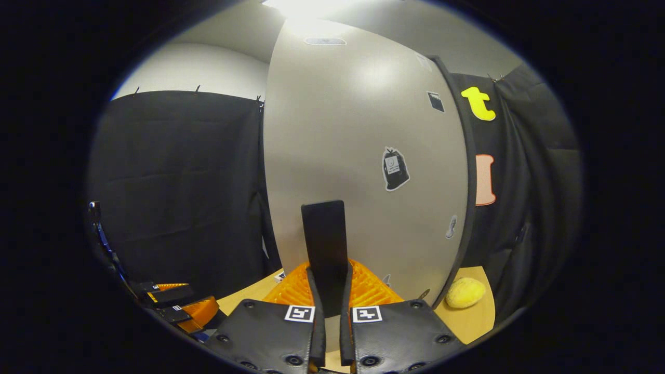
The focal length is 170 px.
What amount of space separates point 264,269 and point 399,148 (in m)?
1.317

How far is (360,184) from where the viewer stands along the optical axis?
0.168 metres

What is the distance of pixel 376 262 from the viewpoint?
183 mm

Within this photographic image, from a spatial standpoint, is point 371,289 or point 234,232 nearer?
point 371,289

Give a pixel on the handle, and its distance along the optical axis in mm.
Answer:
[324, 249], 123 mm

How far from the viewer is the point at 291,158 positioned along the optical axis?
0.458 feet

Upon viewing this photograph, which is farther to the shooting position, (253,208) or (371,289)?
(253,208)

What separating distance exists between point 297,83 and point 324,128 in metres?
0.064

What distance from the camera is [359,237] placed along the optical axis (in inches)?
6.74

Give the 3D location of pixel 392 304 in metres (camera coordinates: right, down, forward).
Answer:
(0.032, 0.069, 0.064)

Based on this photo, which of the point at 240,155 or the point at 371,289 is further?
the point at 240,155

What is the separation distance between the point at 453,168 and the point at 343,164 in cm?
21.4

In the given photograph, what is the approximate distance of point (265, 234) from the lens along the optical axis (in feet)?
3.459

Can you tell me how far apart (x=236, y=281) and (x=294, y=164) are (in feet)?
4.149

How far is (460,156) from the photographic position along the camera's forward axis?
239 mm

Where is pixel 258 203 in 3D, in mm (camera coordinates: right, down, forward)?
(-519, 105, 1064)

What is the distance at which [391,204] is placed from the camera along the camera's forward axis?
0.186 m

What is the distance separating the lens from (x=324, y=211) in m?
0.123
